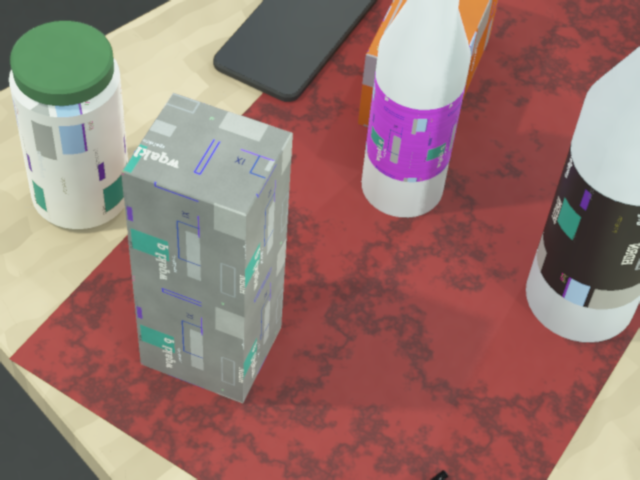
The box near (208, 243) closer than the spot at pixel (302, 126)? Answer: Yes.
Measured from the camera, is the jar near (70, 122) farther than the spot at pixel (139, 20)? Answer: No.
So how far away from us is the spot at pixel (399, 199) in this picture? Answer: 93.2cm.
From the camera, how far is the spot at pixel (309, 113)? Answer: 100.3cm.
